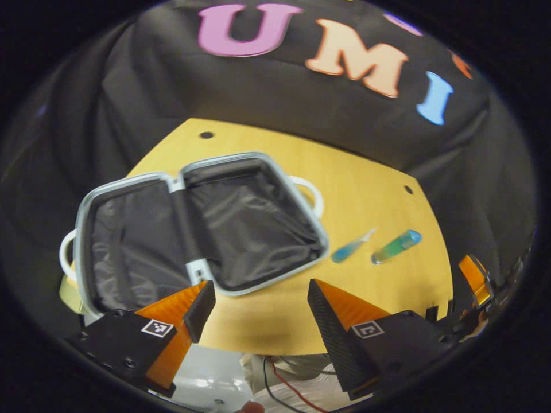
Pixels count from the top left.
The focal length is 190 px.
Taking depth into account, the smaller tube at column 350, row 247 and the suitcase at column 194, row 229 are 12.1 inches apart.
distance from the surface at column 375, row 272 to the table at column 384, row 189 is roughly 15.4 inches
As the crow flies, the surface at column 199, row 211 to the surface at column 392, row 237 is 21.8 inches.
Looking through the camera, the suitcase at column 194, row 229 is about 11.1 inches away.
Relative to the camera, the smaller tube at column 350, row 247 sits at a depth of 14.1 inches.
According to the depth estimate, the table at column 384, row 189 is 24.8 inches from the camera.
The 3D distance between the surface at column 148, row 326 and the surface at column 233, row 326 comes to 10.9 inches.
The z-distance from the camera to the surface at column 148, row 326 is 2.0 inches.
